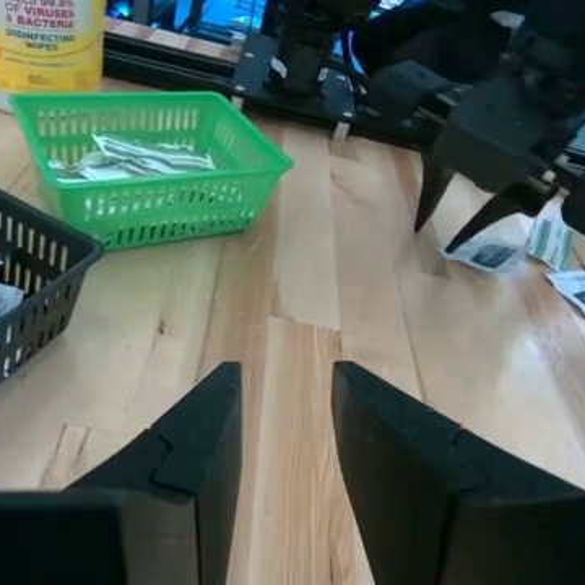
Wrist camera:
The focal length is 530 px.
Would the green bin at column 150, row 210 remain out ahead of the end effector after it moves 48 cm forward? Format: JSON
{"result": false}
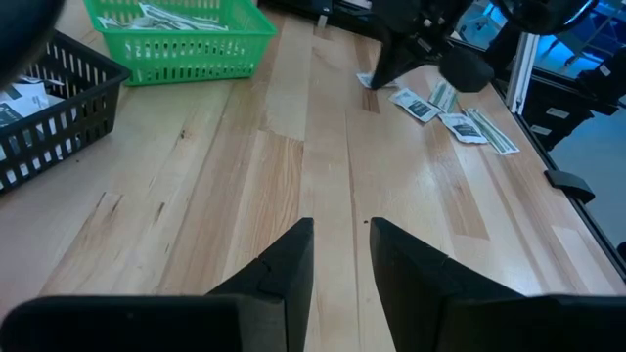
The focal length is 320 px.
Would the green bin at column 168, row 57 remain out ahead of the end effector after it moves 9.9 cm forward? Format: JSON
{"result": true}
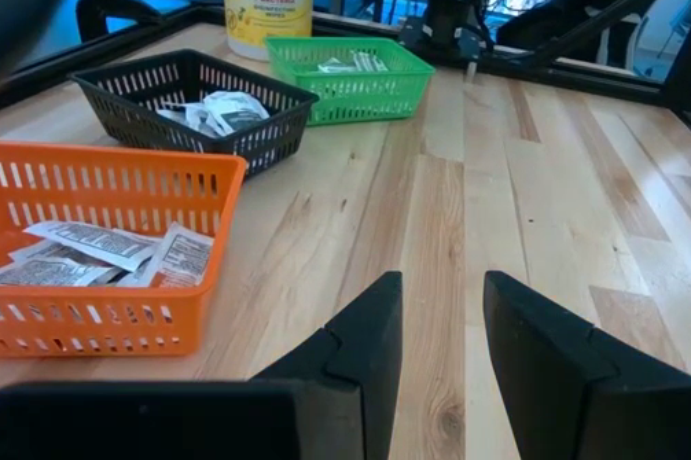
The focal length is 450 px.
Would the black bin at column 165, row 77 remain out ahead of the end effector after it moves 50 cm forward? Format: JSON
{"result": false}
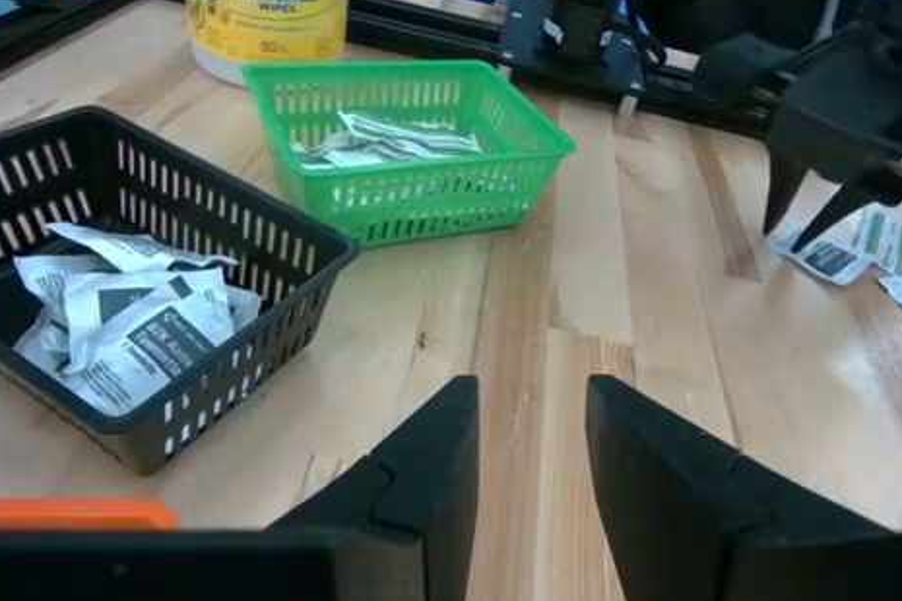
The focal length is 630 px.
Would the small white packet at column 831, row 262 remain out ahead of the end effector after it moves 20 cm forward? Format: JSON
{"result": true}
